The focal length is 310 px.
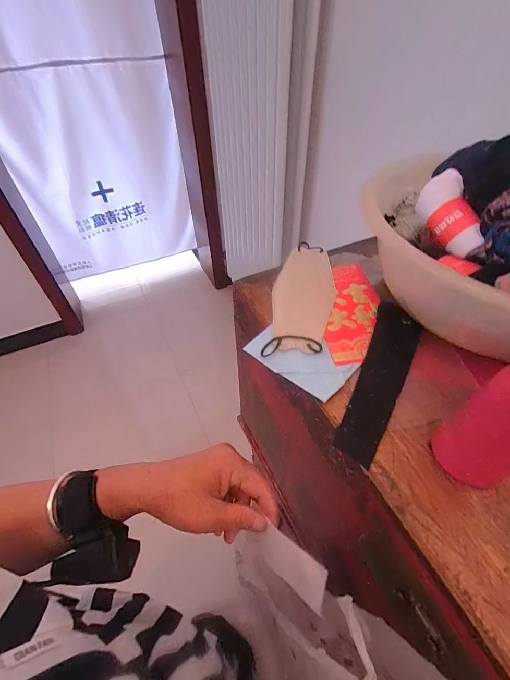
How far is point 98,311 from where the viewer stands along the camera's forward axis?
195.6cm

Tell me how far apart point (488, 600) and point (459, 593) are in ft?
0.055

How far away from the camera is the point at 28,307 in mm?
1520

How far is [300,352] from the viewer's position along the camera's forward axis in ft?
1.097

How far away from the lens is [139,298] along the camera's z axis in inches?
79.73

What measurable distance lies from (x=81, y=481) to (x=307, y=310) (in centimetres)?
31.2

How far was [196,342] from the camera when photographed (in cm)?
220.1

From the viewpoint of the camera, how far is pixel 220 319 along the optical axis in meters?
2.141

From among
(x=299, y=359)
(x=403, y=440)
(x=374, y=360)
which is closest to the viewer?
(x=403, y=440)

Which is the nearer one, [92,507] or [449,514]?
[449,514]

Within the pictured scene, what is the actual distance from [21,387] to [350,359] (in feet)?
5.327

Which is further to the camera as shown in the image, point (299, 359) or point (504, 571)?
point (299, 359)

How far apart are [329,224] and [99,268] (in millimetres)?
1385

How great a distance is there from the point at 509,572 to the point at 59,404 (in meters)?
1.685

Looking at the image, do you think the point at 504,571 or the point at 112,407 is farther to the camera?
the point at 112,407

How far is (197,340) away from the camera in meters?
2.192

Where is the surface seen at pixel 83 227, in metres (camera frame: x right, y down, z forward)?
(-0.875, -0.573, 1.598)

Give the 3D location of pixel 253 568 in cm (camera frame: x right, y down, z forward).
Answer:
(-0.2, 27.3, 37.5)

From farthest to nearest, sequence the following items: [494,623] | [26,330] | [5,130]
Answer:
[26,330], [5,130], [494,623]

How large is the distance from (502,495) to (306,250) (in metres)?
0.352

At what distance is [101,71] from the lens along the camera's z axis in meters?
0.988

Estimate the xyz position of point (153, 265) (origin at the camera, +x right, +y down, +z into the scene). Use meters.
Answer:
(-0.626, -0.456, 1.926)

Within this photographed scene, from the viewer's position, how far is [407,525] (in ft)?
0.764
